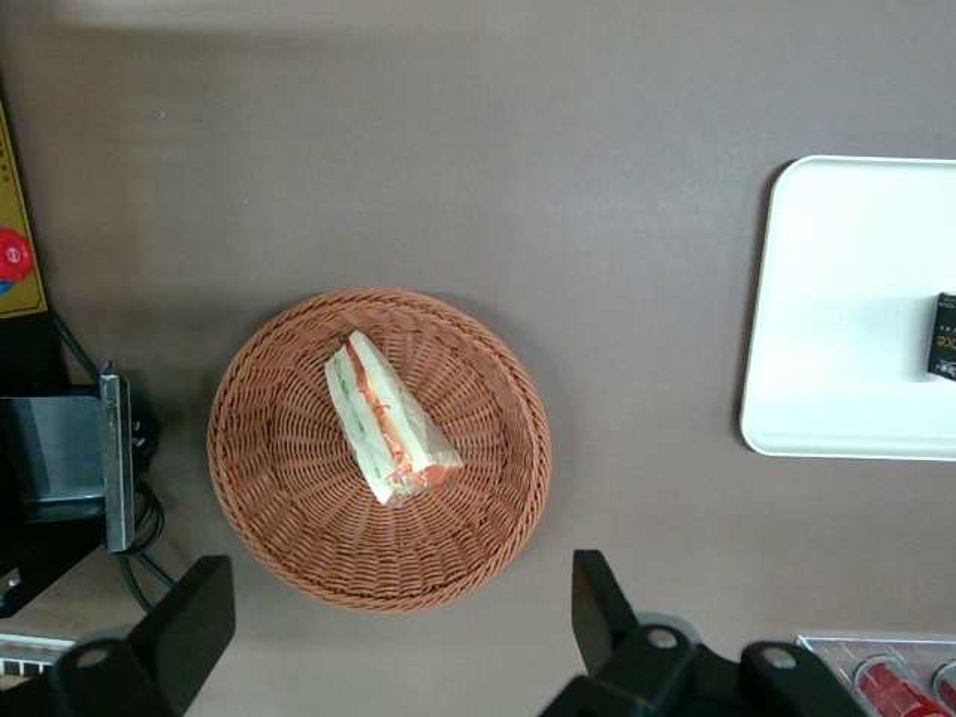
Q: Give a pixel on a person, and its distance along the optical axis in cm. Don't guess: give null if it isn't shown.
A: null
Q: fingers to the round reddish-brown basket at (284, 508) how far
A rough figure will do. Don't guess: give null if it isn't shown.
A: 43 cm.
